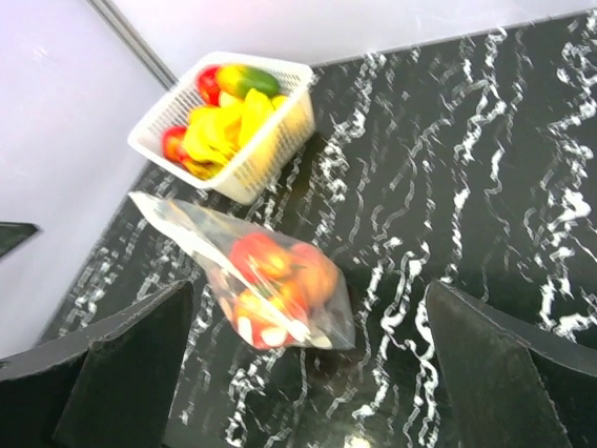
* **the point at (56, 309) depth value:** 807 mm
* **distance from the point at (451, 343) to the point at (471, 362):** 17 mm
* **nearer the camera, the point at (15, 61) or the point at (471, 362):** the point at (471, 362)
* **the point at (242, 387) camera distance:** 512 mm
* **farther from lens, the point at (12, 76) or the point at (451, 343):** the point at (12, 76)
